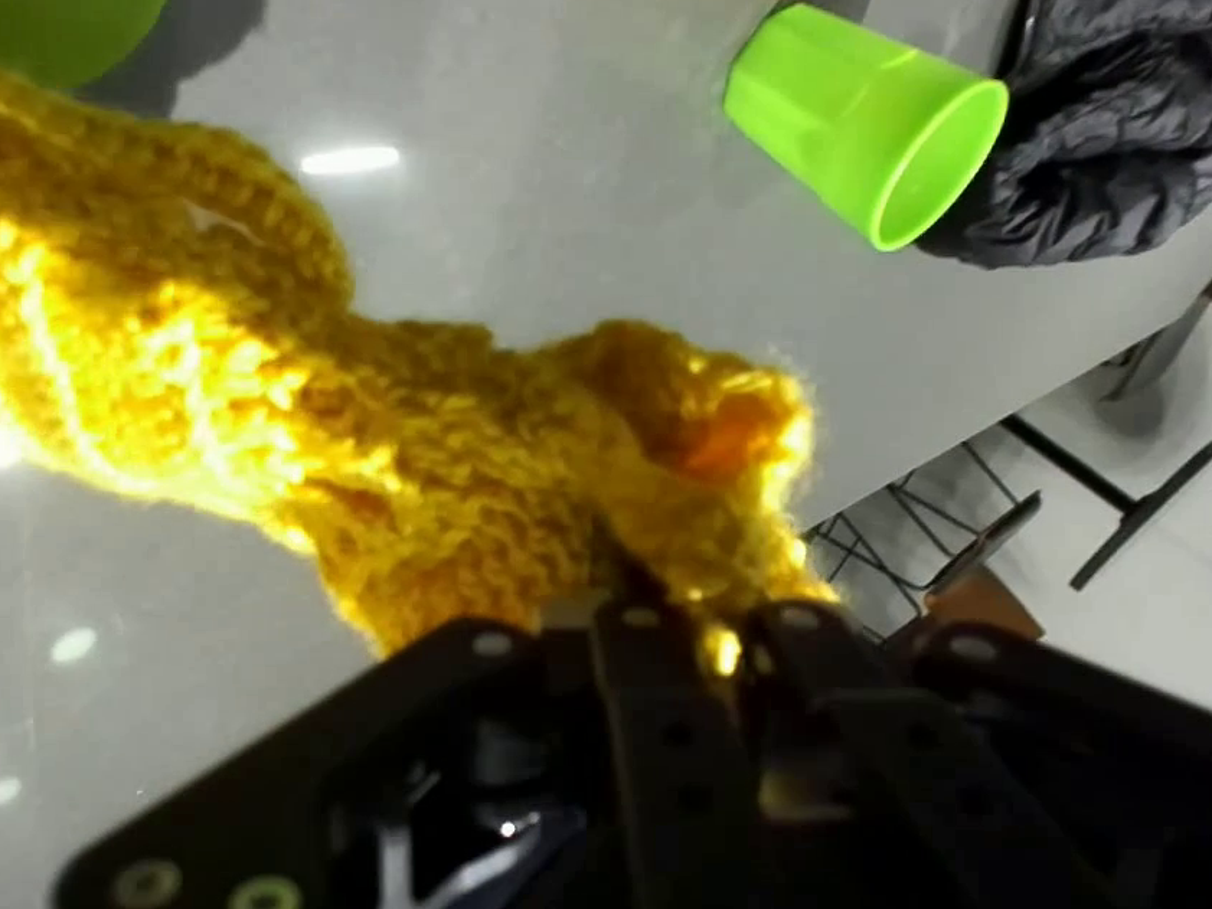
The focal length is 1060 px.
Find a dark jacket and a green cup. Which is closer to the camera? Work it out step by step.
Dark jacket: at (1134, 110), depth ≈ 72.7 cm
Green cup: at (861, 123), depth ≈ 47.4 cm
Depths: 47.4 < 72.7
Closer to the camera: green cup
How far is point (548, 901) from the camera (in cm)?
8.6
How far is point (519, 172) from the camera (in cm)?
48.1
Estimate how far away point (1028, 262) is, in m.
0.739
